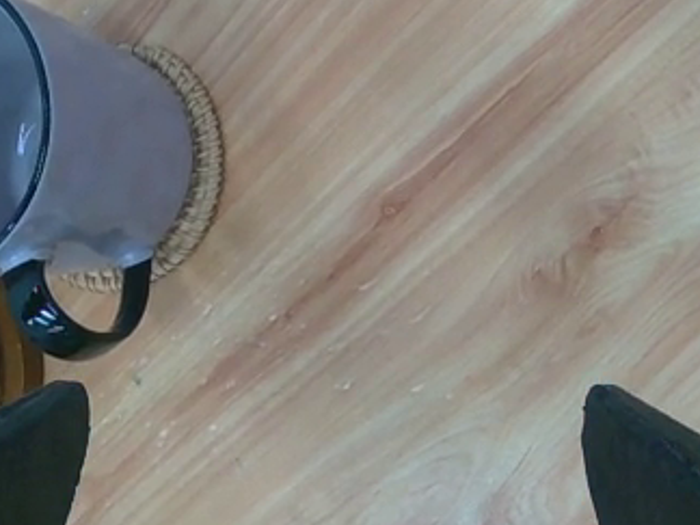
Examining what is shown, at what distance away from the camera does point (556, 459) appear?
271 millimetres

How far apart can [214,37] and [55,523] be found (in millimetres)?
226

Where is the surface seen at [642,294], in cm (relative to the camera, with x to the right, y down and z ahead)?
(9.3, 1.0, 26.3)

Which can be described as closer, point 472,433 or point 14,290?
point 14,290

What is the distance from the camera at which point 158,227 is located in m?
0.301

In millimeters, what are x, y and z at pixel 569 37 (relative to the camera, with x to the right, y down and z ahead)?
(71, -73, 274)

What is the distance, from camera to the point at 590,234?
0.884ft

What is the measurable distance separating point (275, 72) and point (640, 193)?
13.7 cm

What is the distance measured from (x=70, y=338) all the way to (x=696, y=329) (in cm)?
19.0

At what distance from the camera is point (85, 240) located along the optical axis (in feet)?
0.872

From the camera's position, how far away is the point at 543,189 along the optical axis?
10.85 inches

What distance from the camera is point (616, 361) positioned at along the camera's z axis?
0.869 ft

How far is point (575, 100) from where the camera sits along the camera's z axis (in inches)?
10.73

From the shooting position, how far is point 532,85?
278 millimetres

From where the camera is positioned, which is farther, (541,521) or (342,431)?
(342,431)

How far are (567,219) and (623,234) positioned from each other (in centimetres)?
1.8

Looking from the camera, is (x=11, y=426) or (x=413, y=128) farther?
(x=413, y=128)

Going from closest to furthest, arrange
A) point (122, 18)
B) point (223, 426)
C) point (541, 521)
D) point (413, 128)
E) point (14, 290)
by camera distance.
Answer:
point (14, 290) → point (541, 521) → point (413, 128) → point (223, 426) → point (122, 18)

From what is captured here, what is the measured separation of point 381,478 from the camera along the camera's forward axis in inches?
11.54

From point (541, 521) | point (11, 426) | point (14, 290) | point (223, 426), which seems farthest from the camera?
point (223, 426)

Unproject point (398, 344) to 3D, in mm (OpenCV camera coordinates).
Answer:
(17, 29, 292)

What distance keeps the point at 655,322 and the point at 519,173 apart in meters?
0.065

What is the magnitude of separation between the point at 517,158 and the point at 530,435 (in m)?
0.092
